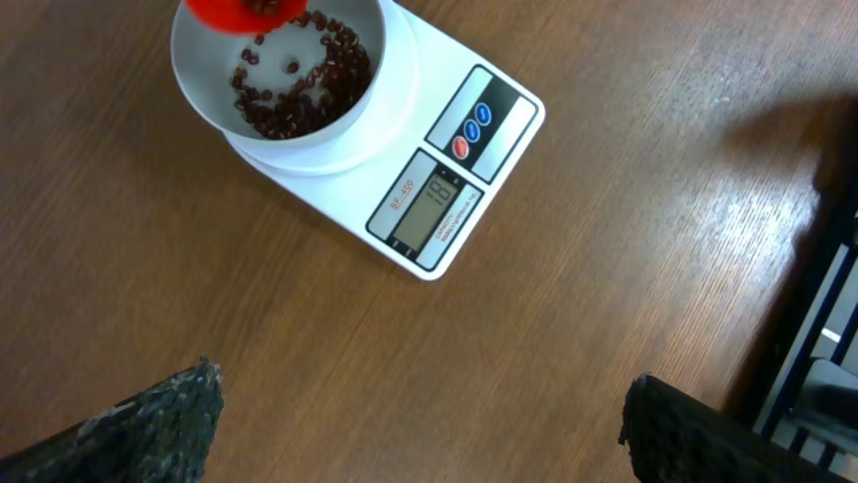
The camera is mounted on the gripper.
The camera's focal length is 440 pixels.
horizontal and vertical end effector correction for the white bowl at (204,48) (mm; positive means right and up): (-135, 62)
the scale at (406,181) sideways distance from gripper (mm; positive means right): -15
forward reach from the fingertips to the white bowl at (204,48) (mm): 212
